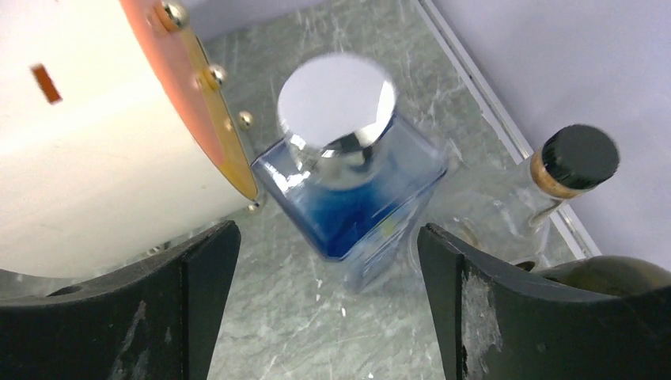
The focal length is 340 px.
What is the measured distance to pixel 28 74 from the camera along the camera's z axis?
189 millimetres

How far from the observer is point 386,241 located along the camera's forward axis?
16.4 centimetres

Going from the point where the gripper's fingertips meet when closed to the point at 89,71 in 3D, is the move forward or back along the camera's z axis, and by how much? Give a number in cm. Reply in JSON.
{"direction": "forward", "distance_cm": 4.3}

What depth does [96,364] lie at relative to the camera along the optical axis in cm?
6.5

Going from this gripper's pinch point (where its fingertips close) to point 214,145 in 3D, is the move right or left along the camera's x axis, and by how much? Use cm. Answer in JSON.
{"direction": "left", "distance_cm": 8.3}

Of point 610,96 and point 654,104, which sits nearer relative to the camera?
point 654,104

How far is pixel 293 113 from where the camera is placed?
0.095m

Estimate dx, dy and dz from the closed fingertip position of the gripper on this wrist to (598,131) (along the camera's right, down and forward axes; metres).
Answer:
(0.119, -0.044, 0.000)

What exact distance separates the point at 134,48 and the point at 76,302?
18.0cm

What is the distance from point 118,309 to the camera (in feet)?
0.230

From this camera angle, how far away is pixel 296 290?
379mm

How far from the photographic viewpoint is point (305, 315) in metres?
0.369

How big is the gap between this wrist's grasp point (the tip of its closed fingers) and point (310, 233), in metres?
0.030

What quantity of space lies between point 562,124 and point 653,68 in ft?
0.381

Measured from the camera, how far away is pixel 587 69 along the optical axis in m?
0.343

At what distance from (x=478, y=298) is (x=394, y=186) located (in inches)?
1.88

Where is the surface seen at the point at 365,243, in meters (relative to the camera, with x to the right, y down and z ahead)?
(0.009, 0.021, 0.132)

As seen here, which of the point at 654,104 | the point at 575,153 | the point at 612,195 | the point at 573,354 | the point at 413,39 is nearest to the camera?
the point at 573,354

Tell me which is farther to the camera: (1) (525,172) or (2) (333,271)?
(2) (333,271)

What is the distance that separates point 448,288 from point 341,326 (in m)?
0.281

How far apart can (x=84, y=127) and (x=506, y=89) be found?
47.5cm

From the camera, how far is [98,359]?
0.214 feet

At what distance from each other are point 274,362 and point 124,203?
0.224 m

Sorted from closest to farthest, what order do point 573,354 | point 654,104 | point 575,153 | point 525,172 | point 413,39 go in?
point 573,354 → point 575,153 → point 525,172 → point 654,104 → point 413,39

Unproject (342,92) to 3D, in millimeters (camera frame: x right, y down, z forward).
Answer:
(0, -27, 97)

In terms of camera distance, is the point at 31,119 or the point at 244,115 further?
the point at 244,115

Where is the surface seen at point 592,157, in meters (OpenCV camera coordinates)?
(0.107, -0.013, 0.145)
